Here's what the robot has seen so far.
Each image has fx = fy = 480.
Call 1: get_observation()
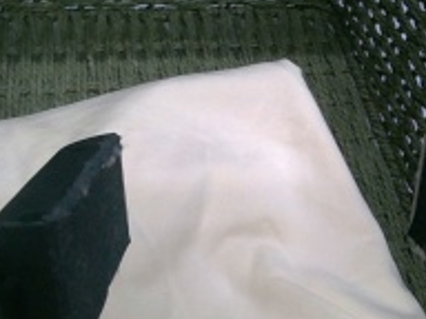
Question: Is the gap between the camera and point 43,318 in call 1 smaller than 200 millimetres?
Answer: yep

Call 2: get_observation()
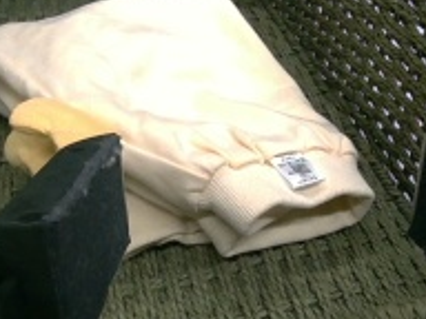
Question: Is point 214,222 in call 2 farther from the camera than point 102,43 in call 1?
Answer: nope

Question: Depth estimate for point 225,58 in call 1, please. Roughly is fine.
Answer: 313 millimetres

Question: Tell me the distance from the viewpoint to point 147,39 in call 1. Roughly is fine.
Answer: 314 millimetres

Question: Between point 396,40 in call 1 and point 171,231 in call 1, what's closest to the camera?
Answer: point 171,231 in call 1

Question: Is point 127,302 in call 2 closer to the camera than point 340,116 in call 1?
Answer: yep

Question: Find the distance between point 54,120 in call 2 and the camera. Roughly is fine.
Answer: 208 millimetres

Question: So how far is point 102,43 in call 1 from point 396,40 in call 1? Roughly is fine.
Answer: 174 millimetres

